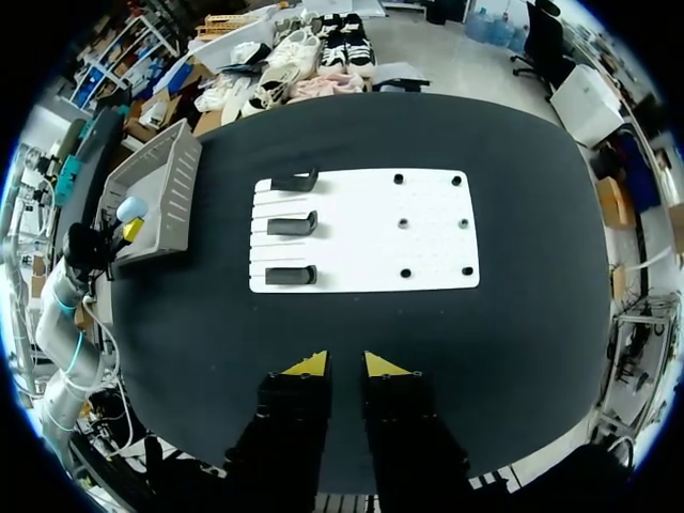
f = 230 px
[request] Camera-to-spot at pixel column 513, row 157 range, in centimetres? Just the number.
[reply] 26.4
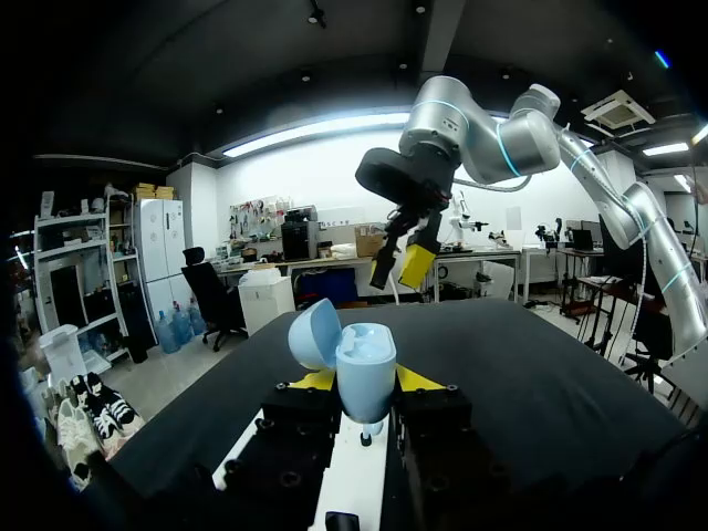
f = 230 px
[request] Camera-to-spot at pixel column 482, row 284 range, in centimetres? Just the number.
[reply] 262.2
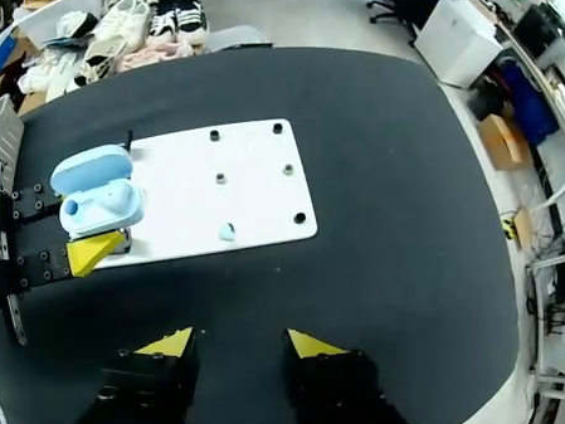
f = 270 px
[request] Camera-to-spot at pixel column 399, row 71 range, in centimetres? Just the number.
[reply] 44.8
